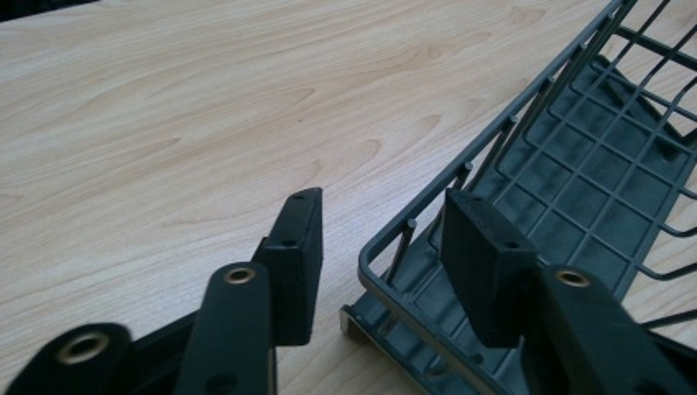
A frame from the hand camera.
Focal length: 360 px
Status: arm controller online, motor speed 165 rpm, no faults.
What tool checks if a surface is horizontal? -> A spirit level
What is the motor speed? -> The motor speed is 165 rpm.
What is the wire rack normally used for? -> Holding or draining items
Give me the depth of the spot at x=143, y=112. Answer in millimeters. Leave out the unit. -> 242
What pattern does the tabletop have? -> The tabletop has a light wood-grain pattern.
is the basket near x=577, y=165 closer than 500 mm to the camera -> Yes.
Of the spot at x=512, y=287 and the spot at x=142, y=84, which has the smaller depth? -> spot at x=512, y=287
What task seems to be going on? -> The gripper seems to be lined up to grasp the rim of the rack.
